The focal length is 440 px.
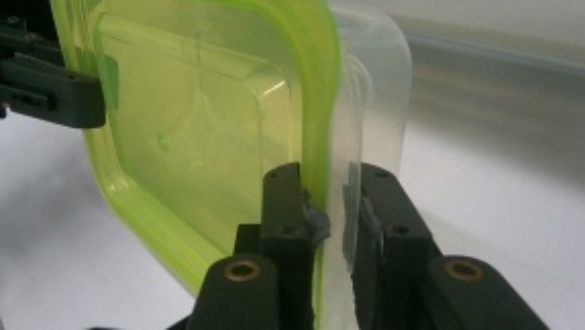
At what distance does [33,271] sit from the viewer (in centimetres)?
29.1

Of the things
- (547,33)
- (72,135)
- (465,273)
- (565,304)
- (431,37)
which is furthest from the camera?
(72,135)

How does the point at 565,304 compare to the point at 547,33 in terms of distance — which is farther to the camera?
the point at 547,33

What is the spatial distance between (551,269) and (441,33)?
120mm

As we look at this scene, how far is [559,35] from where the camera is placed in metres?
0.175

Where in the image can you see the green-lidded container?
(194, 115)

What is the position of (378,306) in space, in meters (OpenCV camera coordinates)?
(0.015, 0.025, 0.076)

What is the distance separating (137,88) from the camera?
0.187m

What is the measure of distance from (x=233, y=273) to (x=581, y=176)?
144 mm

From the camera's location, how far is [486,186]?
0.173 meters

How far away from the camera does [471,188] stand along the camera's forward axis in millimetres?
176

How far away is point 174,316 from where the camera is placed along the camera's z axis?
0.217 metres

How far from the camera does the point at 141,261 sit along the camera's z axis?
246 millimetres

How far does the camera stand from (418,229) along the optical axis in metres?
0.076

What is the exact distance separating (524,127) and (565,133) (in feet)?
0.048

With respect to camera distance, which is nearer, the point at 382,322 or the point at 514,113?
the point at 382,322

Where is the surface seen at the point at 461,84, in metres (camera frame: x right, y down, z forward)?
(0.077, -0.036, 0.202)

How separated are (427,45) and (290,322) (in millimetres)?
183
